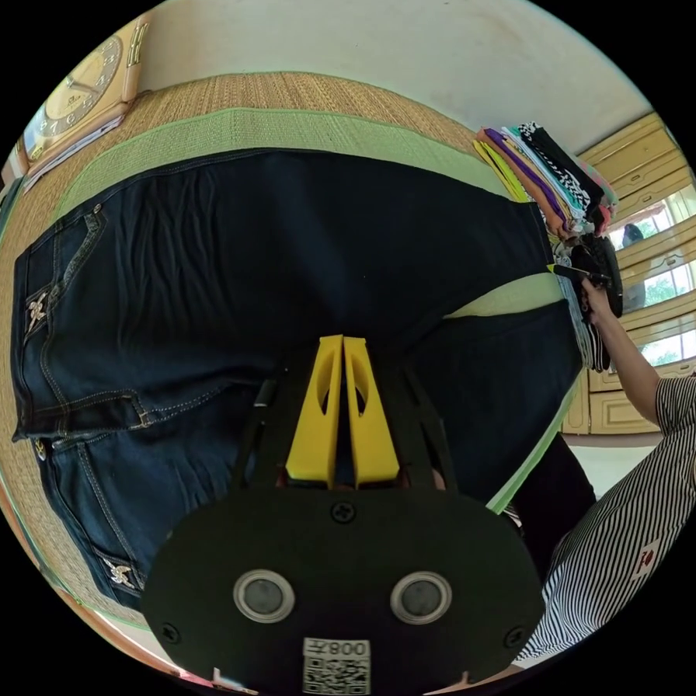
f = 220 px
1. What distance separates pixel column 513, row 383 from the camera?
26.7 cm
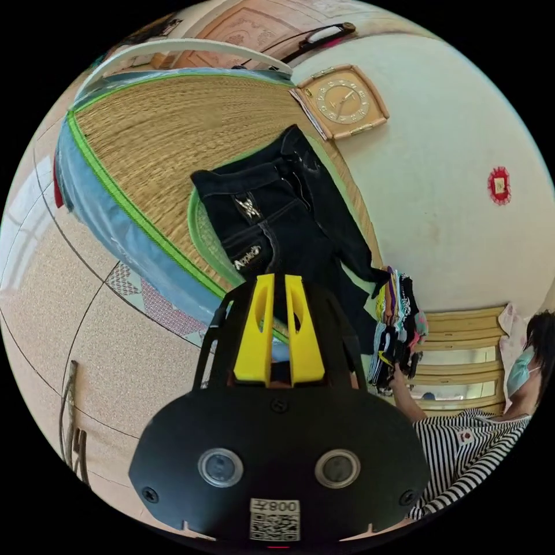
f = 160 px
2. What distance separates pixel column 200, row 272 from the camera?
21.7 cm
